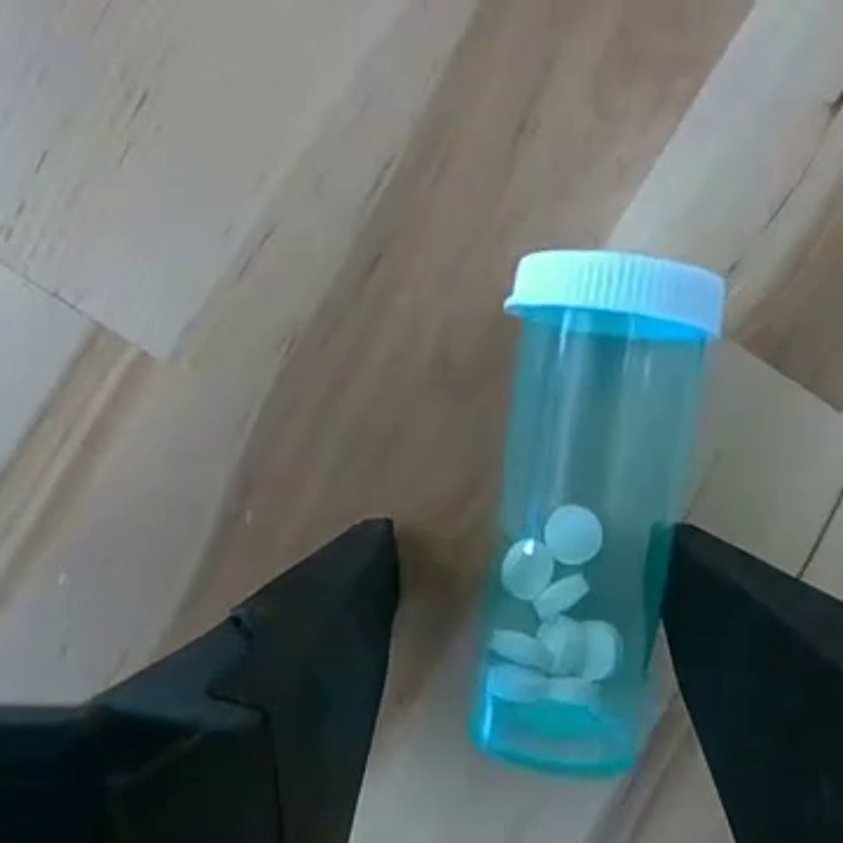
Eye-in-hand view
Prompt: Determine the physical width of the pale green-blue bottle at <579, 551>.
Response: Roughly 2.4 cm.

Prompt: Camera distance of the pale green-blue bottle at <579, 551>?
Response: 9.8 cm or so.

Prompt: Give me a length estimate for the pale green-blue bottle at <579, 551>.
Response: About 6.6 cm.

